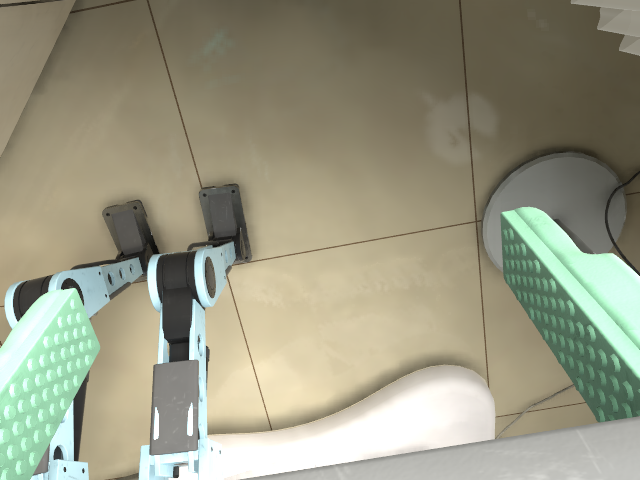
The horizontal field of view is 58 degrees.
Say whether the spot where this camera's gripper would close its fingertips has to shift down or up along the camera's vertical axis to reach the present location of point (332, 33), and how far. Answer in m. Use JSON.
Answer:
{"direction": "up", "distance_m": 0.438}

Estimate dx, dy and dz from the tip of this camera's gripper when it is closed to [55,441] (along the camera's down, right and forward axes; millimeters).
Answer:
(277, -370, 667)

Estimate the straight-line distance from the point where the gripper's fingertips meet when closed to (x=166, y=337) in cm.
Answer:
73.9

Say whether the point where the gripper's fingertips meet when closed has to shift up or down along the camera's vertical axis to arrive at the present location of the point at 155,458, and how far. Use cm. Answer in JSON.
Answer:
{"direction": "down", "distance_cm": 28.1}

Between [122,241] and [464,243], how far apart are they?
81.0cm

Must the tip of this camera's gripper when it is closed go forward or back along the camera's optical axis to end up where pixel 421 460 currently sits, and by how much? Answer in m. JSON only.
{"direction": "back", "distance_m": 0.090}

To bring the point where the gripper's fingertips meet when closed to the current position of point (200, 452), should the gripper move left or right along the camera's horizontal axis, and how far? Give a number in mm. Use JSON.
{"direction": "left", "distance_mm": 152}

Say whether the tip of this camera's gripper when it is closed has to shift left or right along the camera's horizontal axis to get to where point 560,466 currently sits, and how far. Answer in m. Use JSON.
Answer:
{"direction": "right", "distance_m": 0.032}

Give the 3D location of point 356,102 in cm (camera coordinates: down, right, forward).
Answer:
(-29.9, 7.9, 124.4)

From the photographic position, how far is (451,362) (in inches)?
60.83

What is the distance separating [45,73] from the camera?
1200 millimetres

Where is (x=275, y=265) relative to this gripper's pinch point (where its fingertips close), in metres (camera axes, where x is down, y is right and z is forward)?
(0.051, -0.102, 1.254)

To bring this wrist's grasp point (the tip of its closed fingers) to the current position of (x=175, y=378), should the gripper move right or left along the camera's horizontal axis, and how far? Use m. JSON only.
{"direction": "left", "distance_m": 0.197}

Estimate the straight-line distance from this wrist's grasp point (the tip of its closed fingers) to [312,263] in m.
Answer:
1.255

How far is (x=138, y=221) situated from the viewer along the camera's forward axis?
1.321 m

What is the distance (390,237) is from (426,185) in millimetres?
153

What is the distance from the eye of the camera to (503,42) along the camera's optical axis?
1.201 m

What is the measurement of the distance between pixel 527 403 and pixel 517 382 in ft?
0.277

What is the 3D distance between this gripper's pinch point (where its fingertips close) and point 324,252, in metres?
1.243

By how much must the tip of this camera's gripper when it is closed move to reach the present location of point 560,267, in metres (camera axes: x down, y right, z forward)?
(-0.006, 0.056, -0.036)
